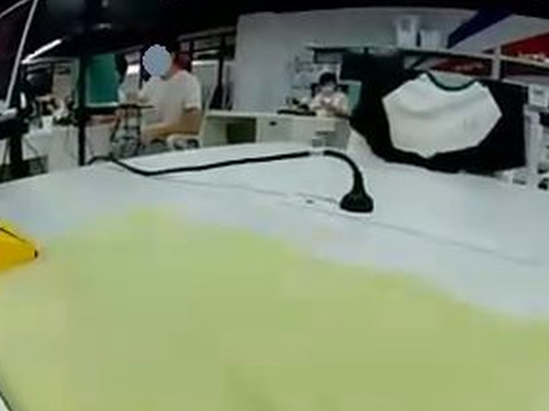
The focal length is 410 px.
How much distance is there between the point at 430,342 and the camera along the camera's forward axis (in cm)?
18.6

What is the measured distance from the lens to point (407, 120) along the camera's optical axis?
3.342ft

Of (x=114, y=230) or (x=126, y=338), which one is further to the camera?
(x=114, y=230)

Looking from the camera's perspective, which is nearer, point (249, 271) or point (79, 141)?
point (249, 271)

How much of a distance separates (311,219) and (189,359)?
251mm

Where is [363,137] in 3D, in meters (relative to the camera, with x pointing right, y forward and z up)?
(0.235, 1.072, 0.186)

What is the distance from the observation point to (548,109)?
3.815 meters

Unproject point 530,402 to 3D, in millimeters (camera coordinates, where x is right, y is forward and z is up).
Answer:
(112, 136, -82)

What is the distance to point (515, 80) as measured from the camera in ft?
13.448

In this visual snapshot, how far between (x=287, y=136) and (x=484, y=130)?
271.9 cm

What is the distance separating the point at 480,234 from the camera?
390 mm

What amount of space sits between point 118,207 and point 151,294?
227 mm

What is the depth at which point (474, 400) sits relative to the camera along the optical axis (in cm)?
14.1

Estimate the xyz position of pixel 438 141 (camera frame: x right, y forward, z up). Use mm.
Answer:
(403, 954, 169)

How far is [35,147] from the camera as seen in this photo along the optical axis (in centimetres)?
188.6

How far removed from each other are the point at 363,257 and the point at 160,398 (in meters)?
0.201

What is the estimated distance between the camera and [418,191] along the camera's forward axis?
0.593 metres

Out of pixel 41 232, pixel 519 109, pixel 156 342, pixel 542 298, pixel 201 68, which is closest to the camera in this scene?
pixel 156 342

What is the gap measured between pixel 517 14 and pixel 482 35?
57.5cm

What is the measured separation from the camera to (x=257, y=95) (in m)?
6.577

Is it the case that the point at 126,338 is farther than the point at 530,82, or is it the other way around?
the point at 530,82

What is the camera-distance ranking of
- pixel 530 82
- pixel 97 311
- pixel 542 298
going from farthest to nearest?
pixel 530 82
pixel 542 298
pixel 97 311

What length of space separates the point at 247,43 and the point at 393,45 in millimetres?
2578
